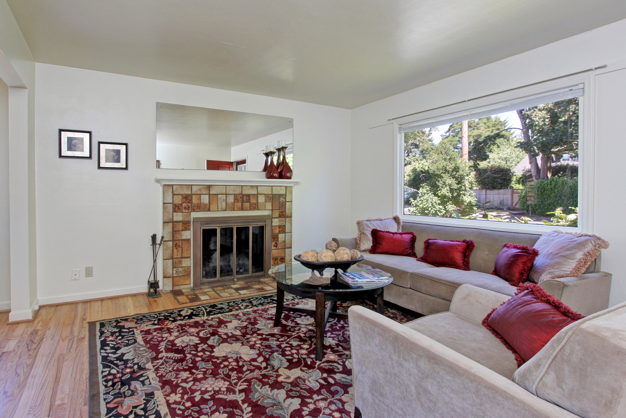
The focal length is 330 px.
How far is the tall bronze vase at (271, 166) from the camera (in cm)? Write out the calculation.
Endpoints: (272, 151), (272, 179)
Physical size: about 36.7 cm
Size in the image = 179 - 151 = 28 px
Distance from the camera = focal length * physical size / size in the image = 330 * 36.7 / 28 = 432.5 cm
